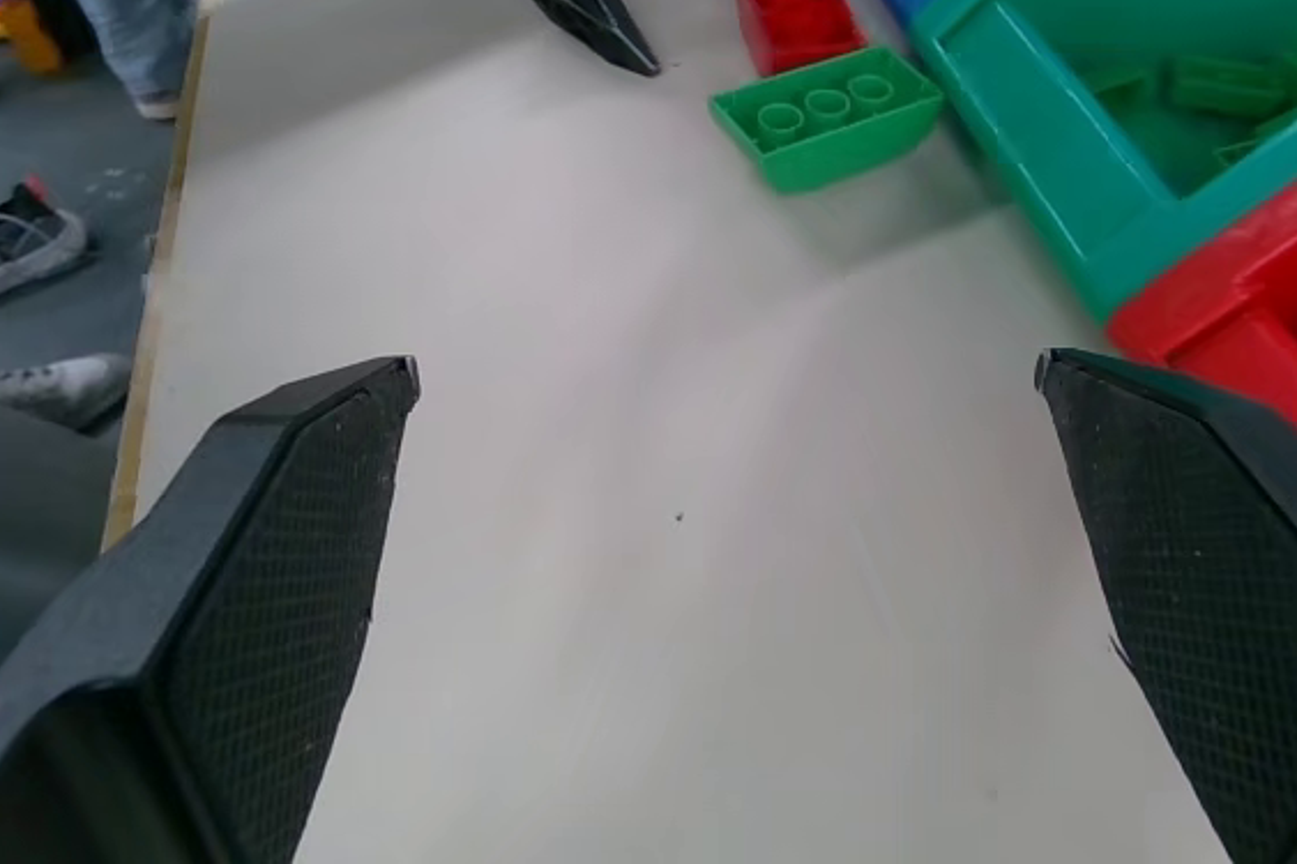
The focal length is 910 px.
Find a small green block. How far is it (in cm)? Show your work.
Location: (828, 120)
Opposite edges: (815, 66), (851, 173)
Apparent size = sqrt((851 - 815)^2 + (173 - 66)^2) = 113 px
Actual size ≈ 3.4 cm
Distance from the camera = focal length * actual size / apparent size = 910 * 3.4 / 113 = 27.4 cm
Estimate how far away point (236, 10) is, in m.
0.331
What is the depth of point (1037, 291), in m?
0.235
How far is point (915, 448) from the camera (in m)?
0.205
